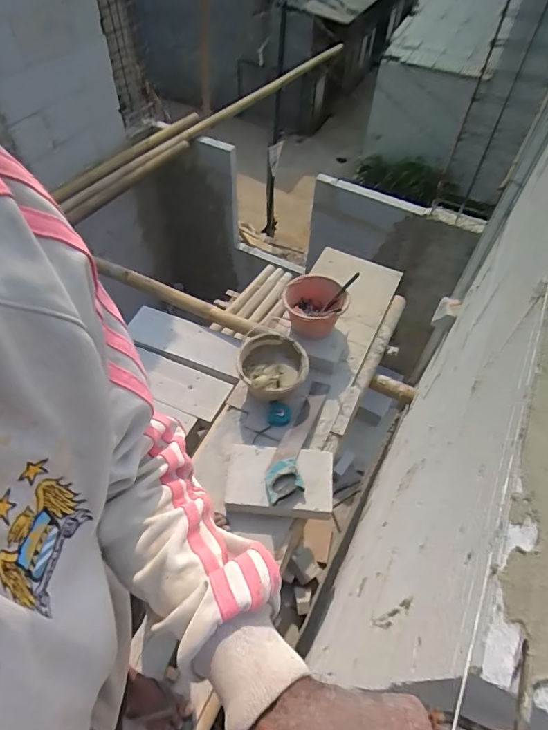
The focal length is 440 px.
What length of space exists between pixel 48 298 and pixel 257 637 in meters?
0.241

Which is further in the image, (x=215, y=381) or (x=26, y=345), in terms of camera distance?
(x=215, y=381)

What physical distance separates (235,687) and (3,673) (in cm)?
14.5

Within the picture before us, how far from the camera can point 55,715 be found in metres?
0.206

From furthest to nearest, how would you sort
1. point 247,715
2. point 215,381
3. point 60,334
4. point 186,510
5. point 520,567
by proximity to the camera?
point 215,381, point 186,510, point 520,567, point 247,715, point 60,334

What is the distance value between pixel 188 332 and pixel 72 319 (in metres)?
1.847

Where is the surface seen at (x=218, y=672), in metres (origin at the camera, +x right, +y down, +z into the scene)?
(-0.034, 0.189, 0.270)

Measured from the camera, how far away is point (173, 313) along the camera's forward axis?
2094mm

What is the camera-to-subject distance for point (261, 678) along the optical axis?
260 millimetres

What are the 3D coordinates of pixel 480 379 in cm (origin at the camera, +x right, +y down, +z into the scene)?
(28.5, 2.1, 60.6)

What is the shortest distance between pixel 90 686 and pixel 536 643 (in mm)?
256

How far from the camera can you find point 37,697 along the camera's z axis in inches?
7.40

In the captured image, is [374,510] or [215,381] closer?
[374,510]

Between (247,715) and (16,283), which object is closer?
(16,283)

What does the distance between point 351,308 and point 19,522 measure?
1871 millimetres

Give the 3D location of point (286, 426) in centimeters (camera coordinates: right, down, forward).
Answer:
(4.2, 21.5, 154.0)

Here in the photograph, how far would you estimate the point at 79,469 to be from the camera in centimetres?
23.9

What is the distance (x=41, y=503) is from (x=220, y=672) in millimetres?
153

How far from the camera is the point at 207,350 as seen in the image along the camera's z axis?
197.9cm

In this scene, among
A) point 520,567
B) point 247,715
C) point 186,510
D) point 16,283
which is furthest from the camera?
point 186,510

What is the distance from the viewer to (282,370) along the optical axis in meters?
1.598

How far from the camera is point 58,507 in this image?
0.239 metres

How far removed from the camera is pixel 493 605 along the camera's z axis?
270mm
